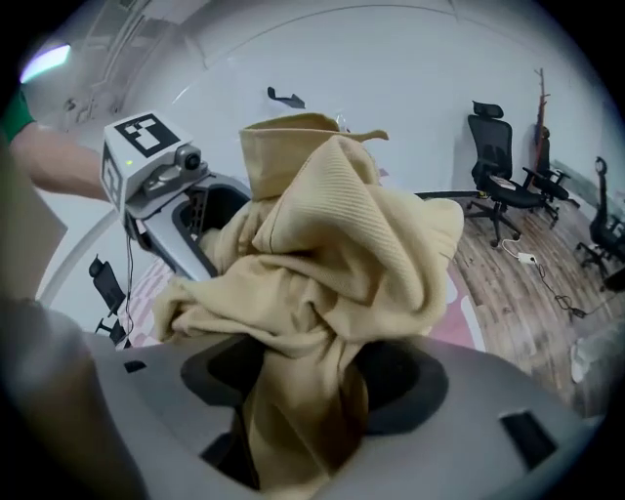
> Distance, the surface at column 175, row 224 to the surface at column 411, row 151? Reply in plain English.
Between the surface at column 175, row 224 and the surface at column 411, row 151, the distance is 185.9 centimeters.
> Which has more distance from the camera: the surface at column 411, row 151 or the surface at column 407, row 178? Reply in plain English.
Of the two, the surface at column 407, row 178 and the surface at column 411, row 151, the farther is the surface at column 407, row 178.
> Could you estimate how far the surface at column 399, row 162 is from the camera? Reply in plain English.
The distance between the camera and the surface at column 399, row 162 comes out to 126.8 centimeters.
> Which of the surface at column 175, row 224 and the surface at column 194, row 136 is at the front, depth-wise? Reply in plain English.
Looking at the surface at column 175, row 224 and the surface at column 194, row 136, what sits nearer the lens is the surface at column 175, row 224.
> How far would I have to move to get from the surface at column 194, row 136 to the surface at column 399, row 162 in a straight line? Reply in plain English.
Straight-line distance, the surface at column 194, row 136 to the surface at column 399, row 162: 235.1 centimeters.
